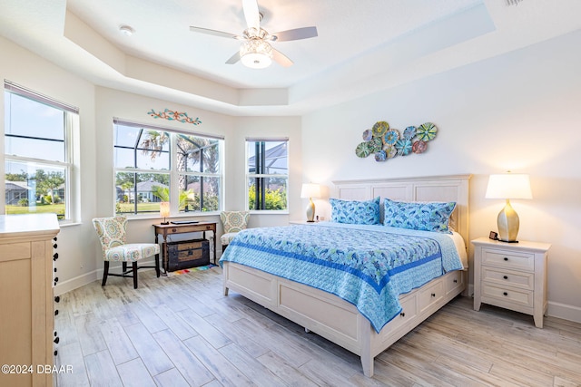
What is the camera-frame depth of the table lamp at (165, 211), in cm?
421.5
